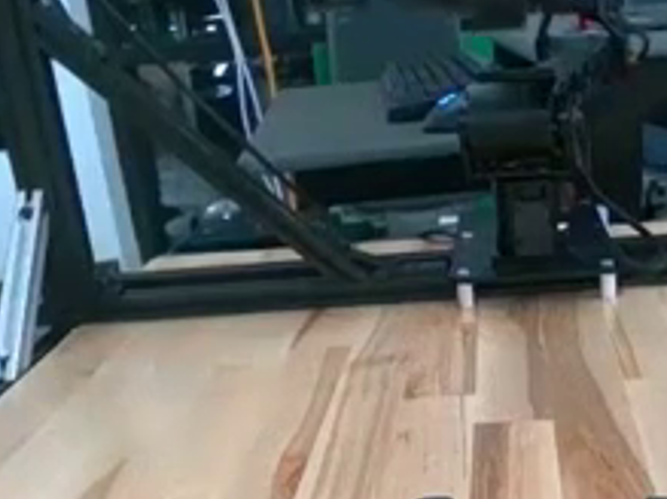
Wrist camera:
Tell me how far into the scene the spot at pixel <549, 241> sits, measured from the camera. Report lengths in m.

0.750

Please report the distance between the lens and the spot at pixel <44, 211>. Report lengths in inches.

31.3

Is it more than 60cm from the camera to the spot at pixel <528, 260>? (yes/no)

Yes.

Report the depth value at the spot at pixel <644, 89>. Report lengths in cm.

110.6

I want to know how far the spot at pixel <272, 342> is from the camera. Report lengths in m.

0.732

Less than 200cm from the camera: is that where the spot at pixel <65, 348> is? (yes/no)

Yes.

